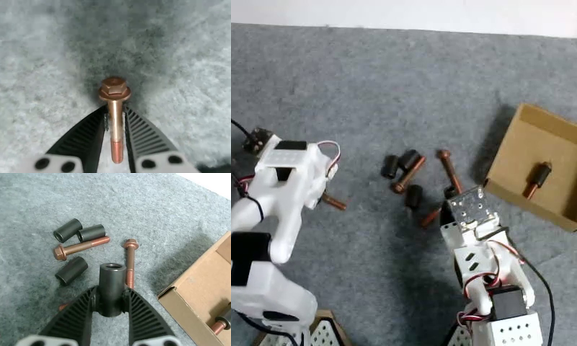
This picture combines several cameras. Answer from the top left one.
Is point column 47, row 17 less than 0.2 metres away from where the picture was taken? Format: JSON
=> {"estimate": true}
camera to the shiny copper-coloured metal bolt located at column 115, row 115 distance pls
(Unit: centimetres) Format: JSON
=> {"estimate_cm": 11.2}
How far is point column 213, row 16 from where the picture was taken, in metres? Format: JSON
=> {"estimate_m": 0.102}
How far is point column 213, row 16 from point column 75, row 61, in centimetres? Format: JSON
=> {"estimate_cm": 9.2}
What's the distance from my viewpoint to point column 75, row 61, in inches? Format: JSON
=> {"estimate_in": 4.3}
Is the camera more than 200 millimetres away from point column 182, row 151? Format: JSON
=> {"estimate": false}
